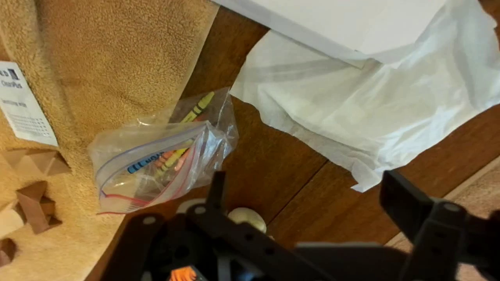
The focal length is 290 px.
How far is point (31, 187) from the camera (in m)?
0.31
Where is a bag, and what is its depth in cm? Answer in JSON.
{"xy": [157, 157], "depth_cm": 23.8}
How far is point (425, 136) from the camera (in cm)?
26.8
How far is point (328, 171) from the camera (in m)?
0.31
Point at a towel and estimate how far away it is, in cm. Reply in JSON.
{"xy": [104, 54], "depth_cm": 25.4}
